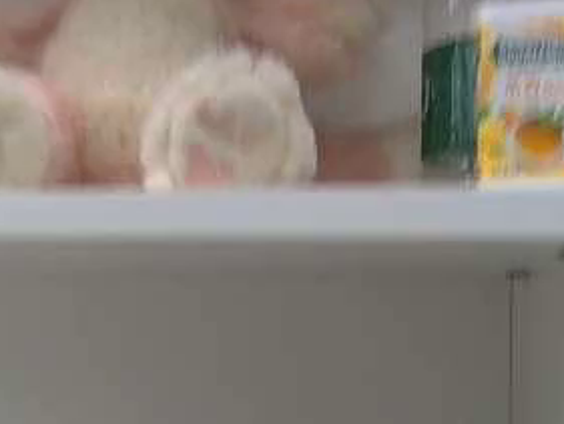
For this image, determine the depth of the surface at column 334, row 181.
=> 46.6 cm
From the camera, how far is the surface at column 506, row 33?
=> 31.8 cm
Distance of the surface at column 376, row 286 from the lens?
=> 51.4 cm
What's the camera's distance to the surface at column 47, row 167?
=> 34.6 cm
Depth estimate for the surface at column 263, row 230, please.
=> 28.6 cm
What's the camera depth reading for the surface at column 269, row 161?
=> 31.8 cm
